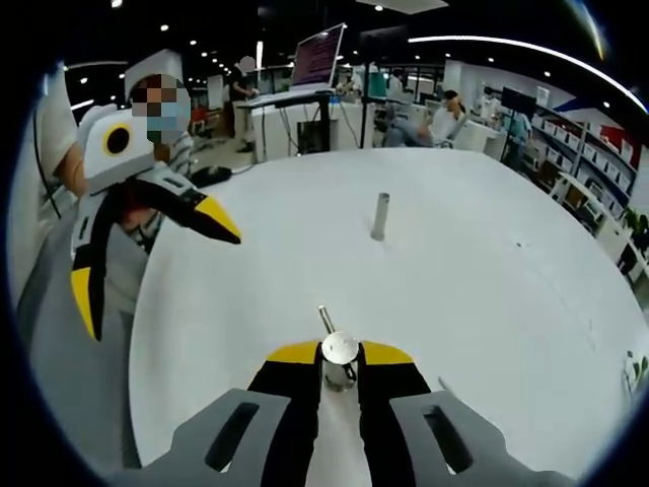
**What's nearer the camera in this picture, the surface at (x=217, y=237) or the surface at (x=474, y=107)?
A) the surface at (x=474, y=107)
B) the surface at (x=217, y=237)**
B) the surface at (x=217, y=237)

**20 centimeters: is the surface at (x=445, y=249) farther than that from the camera?
A) Yes
B) No**
A) Yes

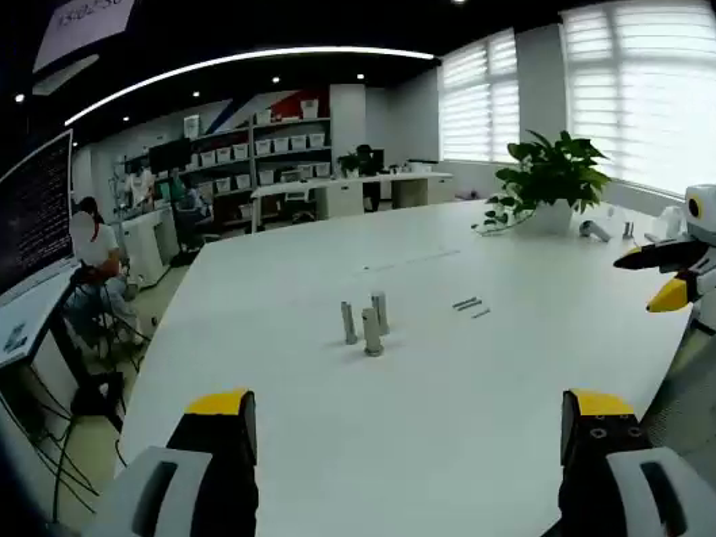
**What's nearer the camera in this picture, the surface at (x=176, y=323) or the potted plant near (x=547, y=176)?
A) the potted plant near (x=547, y=176)
B) the surface at (x=176, y=323)**
B) the surface at (x=176, y=323)

**300 centimeters: is the surface at (x=226, y=180) farther than that from the camera?
A) Yes
B) No**
A) Yes

